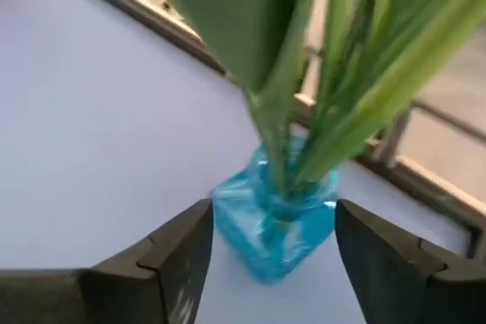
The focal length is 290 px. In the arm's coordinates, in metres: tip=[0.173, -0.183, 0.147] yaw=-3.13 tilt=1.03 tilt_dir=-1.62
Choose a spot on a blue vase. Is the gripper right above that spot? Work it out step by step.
Blue vase: pixel (274, 224)
Where the gripper would land: (244, 302)
Gap right in the image ≈ 0.009 m
Gap up in the image ≈ 0.023 m
Image right, in the arm's axes = (cos(yaw), sin(yaw)) = (cos(-3.13), sin(-3.13)) = (-1.000, -0.012)
Image up, in the arm's axes = (-sin(yaw), cos(yaw)) = (0.012, -1.000)
Move = gap right × image right + gap up × image up = 0.009 × (-1.000, -0.012) + 0.023 × (0.012, -1.000) = (-0.009, -0.023) m
Target = tip + move = (0.173, -0.183) + (-0.009, -0.023) = (0.164, -0.206) m
Length of the move = √((-0.009)² + (-0.023)²) = 0.025 m
Lined up (within 0.02 m)? 0.025 ≥ 0.02, so no
